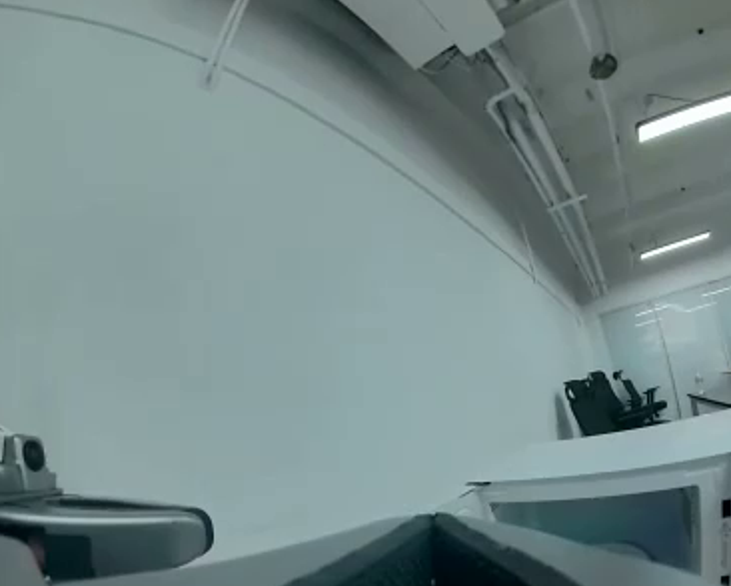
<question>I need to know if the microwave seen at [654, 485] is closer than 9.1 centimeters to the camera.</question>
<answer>No.</answer>
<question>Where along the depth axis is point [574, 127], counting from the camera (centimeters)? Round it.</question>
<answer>Estimated at 259 centimeters.</answer>
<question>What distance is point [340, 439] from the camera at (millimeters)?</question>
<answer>Somewhere near 620 millimeters.</answer>
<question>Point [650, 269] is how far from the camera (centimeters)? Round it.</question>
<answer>It's roughly 369 centimeters from the lens.</answer>
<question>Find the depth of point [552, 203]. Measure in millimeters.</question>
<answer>The camera is 2391 millimeters from point [552, 203].</answer>
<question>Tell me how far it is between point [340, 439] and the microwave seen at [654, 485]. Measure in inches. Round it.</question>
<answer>Around 23 inches.</answer>
